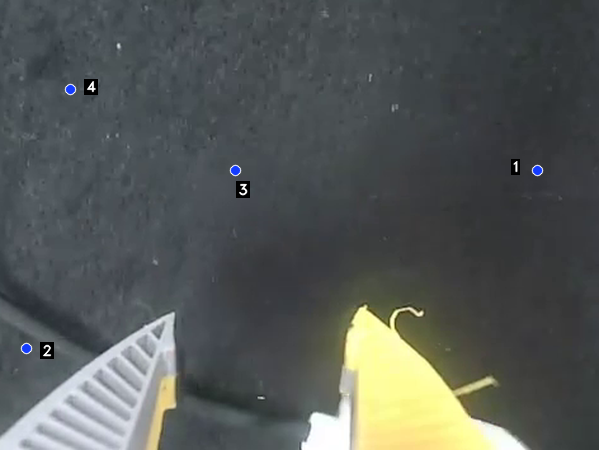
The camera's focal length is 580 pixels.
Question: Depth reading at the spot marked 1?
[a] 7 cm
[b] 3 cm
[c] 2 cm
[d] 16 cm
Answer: d

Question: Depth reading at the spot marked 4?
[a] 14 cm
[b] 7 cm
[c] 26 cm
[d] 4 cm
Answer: a

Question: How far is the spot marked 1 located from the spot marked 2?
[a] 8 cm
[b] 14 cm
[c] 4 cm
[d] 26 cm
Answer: b

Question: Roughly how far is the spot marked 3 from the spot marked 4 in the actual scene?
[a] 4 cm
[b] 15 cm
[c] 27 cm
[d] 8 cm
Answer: a

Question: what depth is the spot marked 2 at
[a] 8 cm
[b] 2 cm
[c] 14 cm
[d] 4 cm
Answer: c

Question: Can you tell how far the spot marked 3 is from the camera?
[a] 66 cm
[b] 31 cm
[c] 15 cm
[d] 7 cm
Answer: c

